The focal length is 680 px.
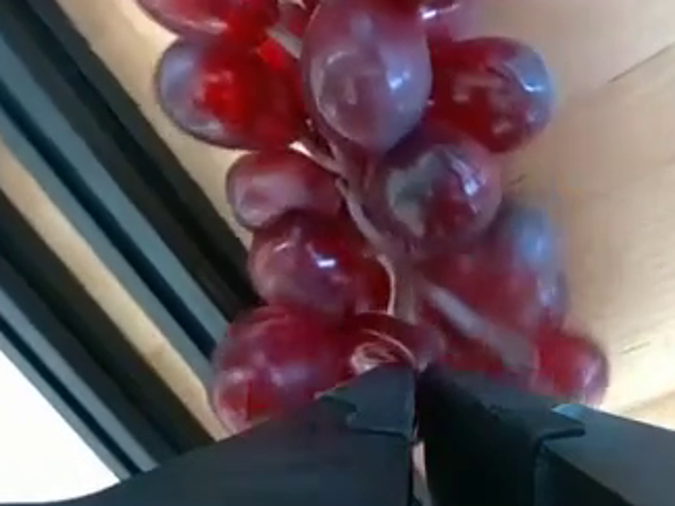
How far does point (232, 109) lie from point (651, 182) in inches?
2.83

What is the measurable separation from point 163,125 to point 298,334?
0.224ft

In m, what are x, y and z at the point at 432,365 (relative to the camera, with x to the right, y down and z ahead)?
(0.015, 0.017, 0.103)

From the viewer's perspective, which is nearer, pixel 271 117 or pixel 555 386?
pixel 271 117

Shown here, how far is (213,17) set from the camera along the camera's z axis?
9.5 centimetres

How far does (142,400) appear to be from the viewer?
0.182m

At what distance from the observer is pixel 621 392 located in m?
0.136

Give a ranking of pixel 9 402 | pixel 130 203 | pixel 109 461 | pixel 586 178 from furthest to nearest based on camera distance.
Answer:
pixel 9 402
pixel 109 461
pixel 130 203
pixel 586 178

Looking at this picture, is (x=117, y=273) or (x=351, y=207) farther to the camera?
(x=117, y=273)

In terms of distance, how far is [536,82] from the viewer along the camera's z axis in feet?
0.321

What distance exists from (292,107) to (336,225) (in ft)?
0.062

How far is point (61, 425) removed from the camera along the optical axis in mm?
215

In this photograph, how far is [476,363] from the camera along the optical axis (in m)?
0.105

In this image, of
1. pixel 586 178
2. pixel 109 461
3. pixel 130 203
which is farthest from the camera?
pixel 109 461

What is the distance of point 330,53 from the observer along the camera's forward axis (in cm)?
8.3

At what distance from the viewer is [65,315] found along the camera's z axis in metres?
0.178

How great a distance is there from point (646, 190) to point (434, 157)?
49 millimetres

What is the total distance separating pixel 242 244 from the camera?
154 mm

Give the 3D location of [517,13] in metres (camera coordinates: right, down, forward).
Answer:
(0.030, -0.039, 0.112)

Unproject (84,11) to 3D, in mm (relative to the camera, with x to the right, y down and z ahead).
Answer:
(-52, -50, 143)

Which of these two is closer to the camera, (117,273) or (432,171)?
(432,171)

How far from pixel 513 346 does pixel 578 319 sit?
33 millimetres
